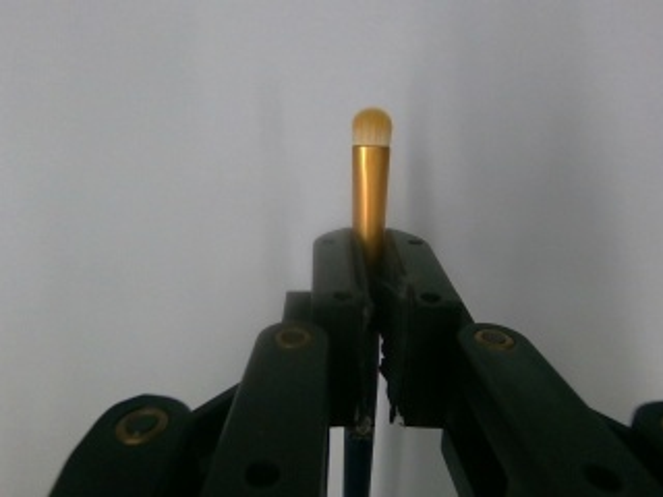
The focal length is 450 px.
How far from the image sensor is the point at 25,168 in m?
0.164

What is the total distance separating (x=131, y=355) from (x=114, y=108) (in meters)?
0.092

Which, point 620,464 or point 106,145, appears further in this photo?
point 106,145

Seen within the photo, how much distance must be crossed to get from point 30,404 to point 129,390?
0.036m

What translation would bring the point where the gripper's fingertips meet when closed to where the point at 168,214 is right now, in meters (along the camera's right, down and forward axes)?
(-0.067, -0.019, 0.053)

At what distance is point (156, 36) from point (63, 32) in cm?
3.5

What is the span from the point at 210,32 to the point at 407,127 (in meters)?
0.083

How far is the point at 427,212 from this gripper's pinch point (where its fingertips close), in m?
0.067

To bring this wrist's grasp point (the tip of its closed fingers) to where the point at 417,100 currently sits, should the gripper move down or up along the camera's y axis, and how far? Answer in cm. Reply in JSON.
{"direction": "up", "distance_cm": 6.2}

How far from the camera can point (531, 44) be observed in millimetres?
173

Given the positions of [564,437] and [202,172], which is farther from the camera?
[202,172]

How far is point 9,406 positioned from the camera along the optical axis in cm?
16.0

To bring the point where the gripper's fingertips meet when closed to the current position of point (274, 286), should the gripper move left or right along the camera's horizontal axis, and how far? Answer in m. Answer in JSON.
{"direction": "left", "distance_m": 0.028}

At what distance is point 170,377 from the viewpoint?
0.163 metres

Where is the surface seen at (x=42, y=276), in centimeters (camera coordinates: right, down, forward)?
(-10.6, 1.0, 16.2)

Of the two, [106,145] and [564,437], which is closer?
[564,437]

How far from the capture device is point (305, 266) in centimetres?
16.6

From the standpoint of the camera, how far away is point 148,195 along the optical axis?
0.165m

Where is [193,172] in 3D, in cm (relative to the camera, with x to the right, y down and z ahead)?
(-5.1, -2.8, 16.6)

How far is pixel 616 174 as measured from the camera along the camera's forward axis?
6.79 inches

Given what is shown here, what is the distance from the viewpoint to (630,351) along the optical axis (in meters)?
0.170

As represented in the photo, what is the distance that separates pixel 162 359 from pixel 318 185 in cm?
8.6

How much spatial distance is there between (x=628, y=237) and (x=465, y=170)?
6.7 centimetres

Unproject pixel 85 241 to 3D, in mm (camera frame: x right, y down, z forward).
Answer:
(-91, -3, 164)

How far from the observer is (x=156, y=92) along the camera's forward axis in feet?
0.547
